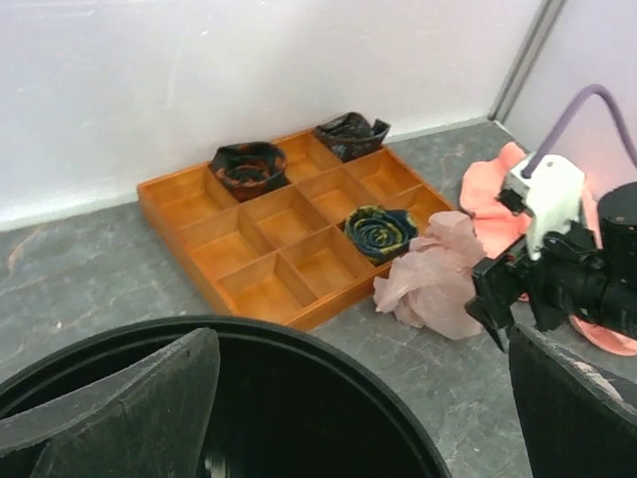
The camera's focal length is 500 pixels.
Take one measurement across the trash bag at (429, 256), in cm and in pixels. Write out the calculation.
Real size ~ 12.6 cm
Edges: (426, 326), (431, 216)
Size in pixels = sqrt((431 - 426)**2 + (326 - 216)**2) = 110 px
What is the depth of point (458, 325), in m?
0.554
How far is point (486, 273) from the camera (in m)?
0.412
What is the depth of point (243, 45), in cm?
60.2
